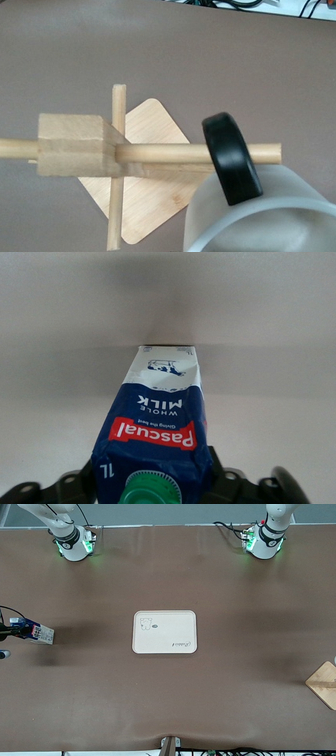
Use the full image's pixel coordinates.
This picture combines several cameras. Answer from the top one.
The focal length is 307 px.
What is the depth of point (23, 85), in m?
0.45
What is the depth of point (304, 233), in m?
0.21
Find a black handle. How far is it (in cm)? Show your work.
Position in the image: (231, 158)
Endpoints: (215, 114), (246, 200)
Apparent size = sqrt((246 - 215)**2 + (200 - 114)**2) = 91 px
Real size ~ 3.8 cm
Distance = focal length * real size / apparent size = 307 * 3.8 / 91 = 12.8 cm
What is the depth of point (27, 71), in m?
0.45
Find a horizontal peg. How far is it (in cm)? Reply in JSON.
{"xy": [176, 153], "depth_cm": 15.4}
